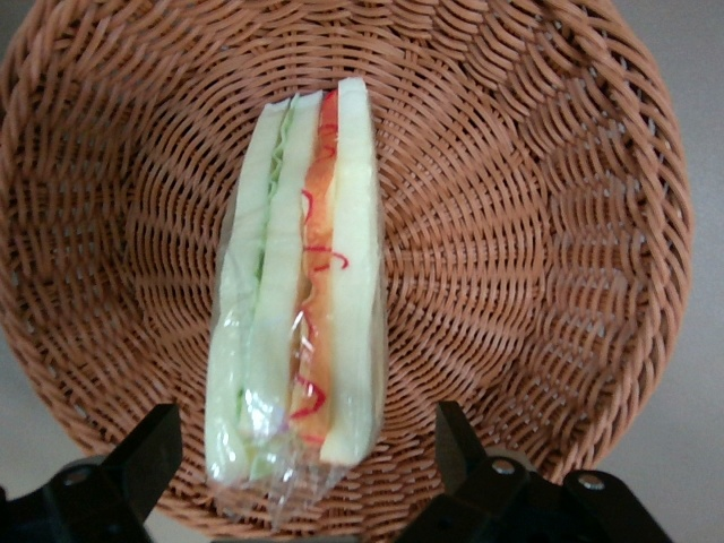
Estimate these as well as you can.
Question: What forward distance along the tool axis separates the fingertips from the basket weave near x=543, y=226? (in centimeters)
Answer: The basket weave near x=543, y=226 is 5.5 cm ahead.

Question: Align with the basket weave near x=543, y=226: left or right?
Answer: That's right.

Question: alignment move for the sandwich near x=296, y=294? (in centimeters)
Answer: Shift it 0.9 cm left and 5.1 cm up.

Question: What is the vertical displacement of the basket weave near x=543, y=226 from the gripper axis in the gripper's own frame? (in centimeters)
Answer: Nudge it 6.8 cm up.

Question: Find the depth of the sandwich near x=296, y=294. (in centimeters)
Answer: The depth is 13.5 cm.

